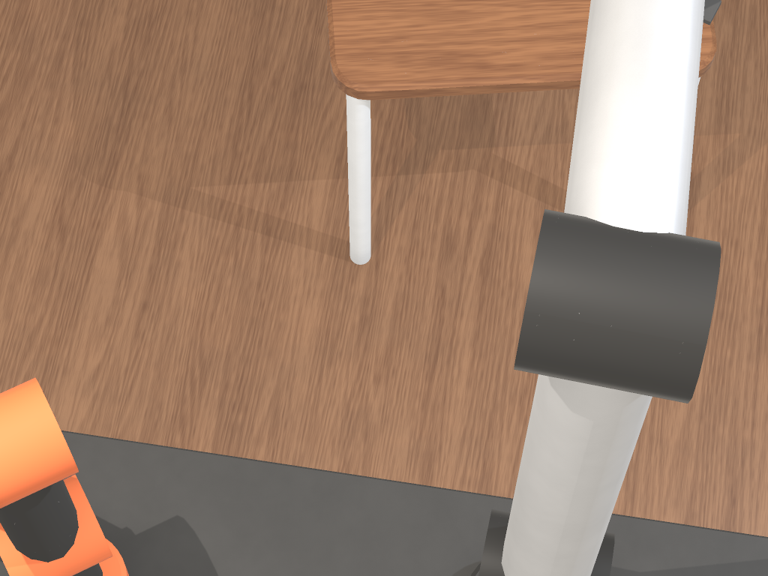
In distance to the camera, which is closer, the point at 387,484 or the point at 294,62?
the point at 387,484

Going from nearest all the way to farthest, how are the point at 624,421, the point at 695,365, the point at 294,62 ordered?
the point at 695,365, the point at 624,421, the point at 294,62

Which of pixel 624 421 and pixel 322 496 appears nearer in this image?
pixel 624 421

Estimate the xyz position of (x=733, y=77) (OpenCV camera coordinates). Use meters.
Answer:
(0.490, -0.295, 2.690)

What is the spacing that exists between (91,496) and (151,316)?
0.867 meters

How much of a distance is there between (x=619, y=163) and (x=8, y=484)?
47.4 cm

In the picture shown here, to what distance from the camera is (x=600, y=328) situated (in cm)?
102.8

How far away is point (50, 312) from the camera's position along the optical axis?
2.530 m

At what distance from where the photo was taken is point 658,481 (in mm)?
2435

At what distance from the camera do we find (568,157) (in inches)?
103.71

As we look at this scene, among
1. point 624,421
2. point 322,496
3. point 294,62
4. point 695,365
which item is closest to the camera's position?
point 695,365

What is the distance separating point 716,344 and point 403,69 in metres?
0.636

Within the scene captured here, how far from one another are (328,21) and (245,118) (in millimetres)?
492

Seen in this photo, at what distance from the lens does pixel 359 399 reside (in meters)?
2.480

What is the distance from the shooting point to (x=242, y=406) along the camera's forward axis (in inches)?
97.44

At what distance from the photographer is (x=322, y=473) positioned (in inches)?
66.32

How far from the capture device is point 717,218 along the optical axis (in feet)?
8.514

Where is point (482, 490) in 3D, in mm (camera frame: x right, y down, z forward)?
(125, 256, 2428)

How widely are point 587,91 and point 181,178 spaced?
1535 millimetres

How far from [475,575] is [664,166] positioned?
2.014 feet

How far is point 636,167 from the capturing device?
1081 millimetres

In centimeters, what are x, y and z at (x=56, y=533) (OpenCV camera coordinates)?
(-24.2, 18.2, 141.9)
